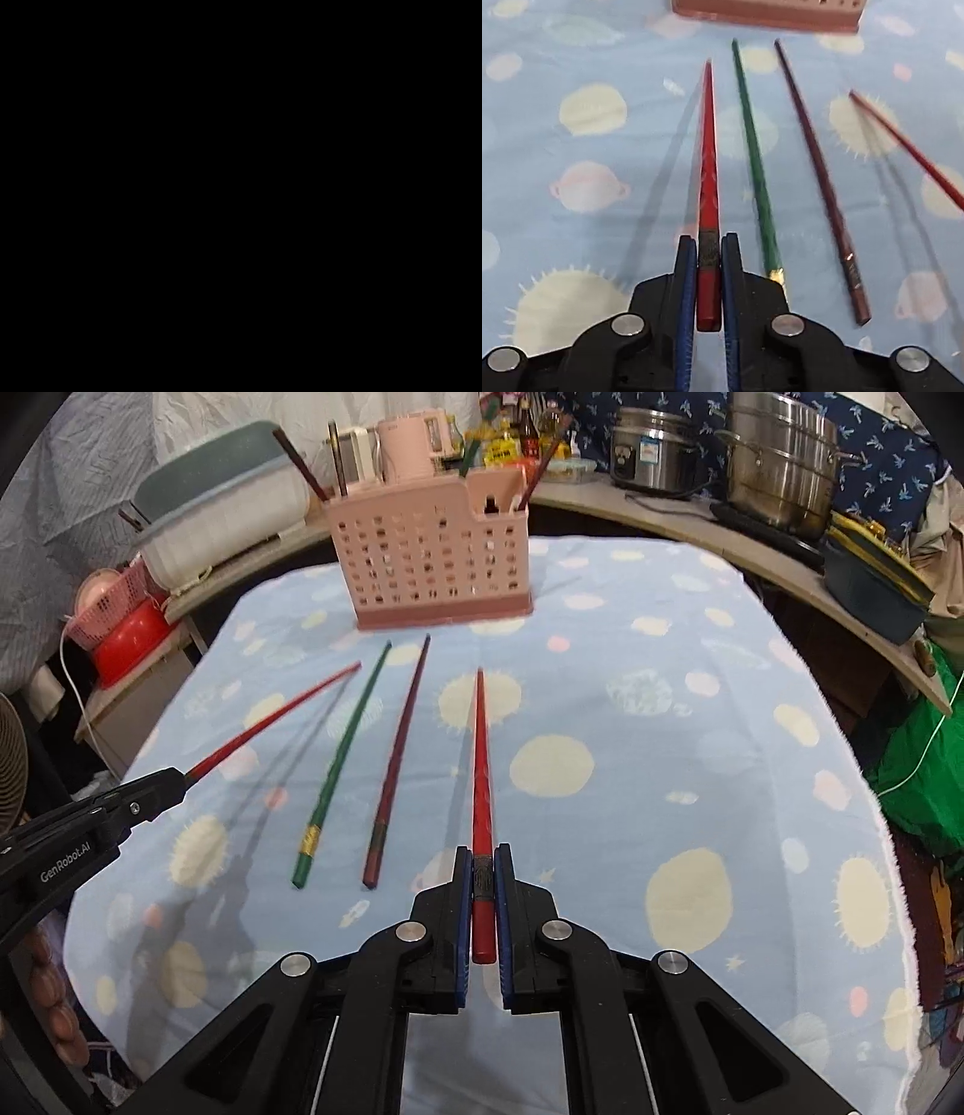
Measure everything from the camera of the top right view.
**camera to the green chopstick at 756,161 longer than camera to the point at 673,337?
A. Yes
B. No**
A. Yes

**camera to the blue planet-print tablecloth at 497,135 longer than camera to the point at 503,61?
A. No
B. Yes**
A. No

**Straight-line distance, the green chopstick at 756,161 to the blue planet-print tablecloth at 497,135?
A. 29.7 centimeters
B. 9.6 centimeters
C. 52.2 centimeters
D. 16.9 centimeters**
D. 16.9 centimeters

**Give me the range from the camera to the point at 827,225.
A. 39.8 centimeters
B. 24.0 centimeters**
B. 24.0 centimeters

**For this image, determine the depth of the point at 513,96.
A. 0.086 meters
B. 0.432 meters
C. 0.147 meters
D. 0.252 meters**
D. 0.252 meters

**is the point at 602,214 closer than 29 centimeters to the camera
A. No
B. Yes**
B. Yes

